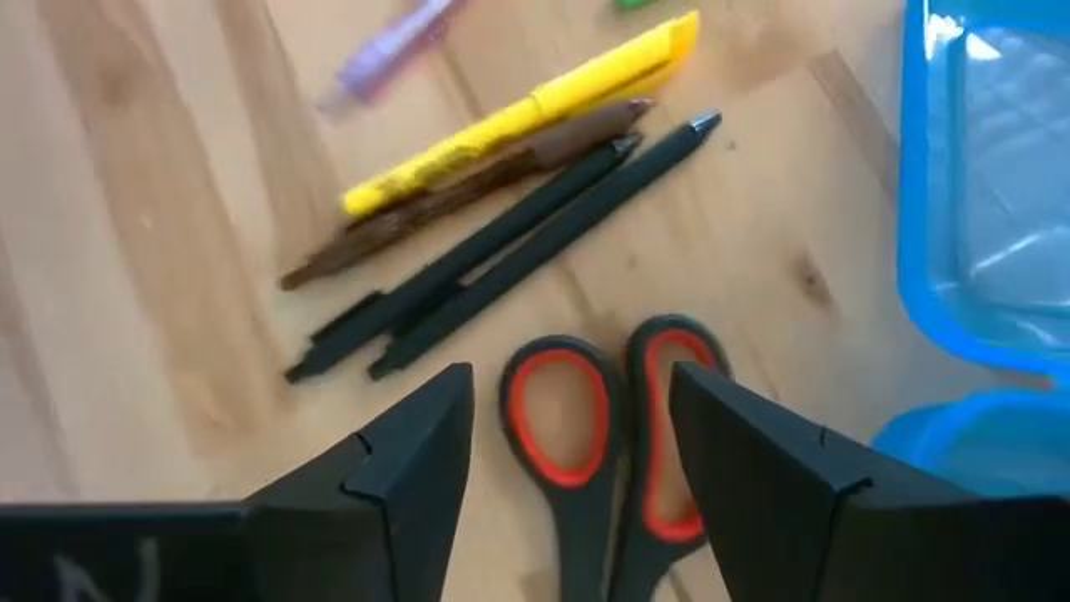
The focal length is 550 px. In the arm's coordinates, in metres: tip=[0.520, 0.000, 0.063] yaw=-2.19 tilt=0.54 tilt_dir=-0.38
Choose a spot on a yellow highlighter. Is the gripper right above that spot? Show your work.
Yellow highlighter: pixel (520, 109)
Going straight down, the gripper lands at: (597, 390)
Gap right in the picture ≈ -0.023 m
Gap up in the picture ≈ 0.093 m
Picture right, in the arm's axes = (cos(yaw), sin(yaw)) = (cos(-2.19), sin(-2.19)) = (-0.580, -0.814)
Picture up, in the arm's axes = (-sin(yaw), cos(yaw)) = (0.814, -0.580)
Move = gap right * picture right + gap up * picture up = -0.023 * (-0.580, -0.814) + 0.093 * (0.814, -0.580) = (0.089, -0.035) m
Goal = tip + move = (0.520, 0.000) + (0.089, -0.035) = (0.609, -0.035) m
Distance to move = sqrt(0.089^2 + (-0.035)^2) = 0.096 m
Lined up (within 0.02 m)? 0.096 >= 0.02, so no
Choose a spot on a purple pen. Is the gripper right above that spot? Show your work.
Purple pen: pixel (393, 40)
Going straight down, the gripper lands at: (597, 390)
Gap right in the picture ≈ -0.071 m
Gap up in the picture ≈ 0.126 m
Picture right, in the arm's axes = (cos(yaw), sin(yaw)) = (cos(-2.19), sin(-2.19)) = (-0.580, -0.814)
Picture up, in the arm's axes = (-sin(yaw), cos(yaw)) = (0.814, -0.580)
Move = gap right * picture right + gap up * picture up = -0.071 * (-0.580, -0.814) + 0.126 * (0.814, -0.580) = (0.144, -0.015) m
Goal = tip + move = (0.520, 0.000) + (0.144, -0.015) = (0.664, -0.015) m
Distance to move = sqrt(0.144^2 + (-0.015)^2) = 0.145 m
Lined up (within 0.02 m)? 0.145 >= 0.02, so no
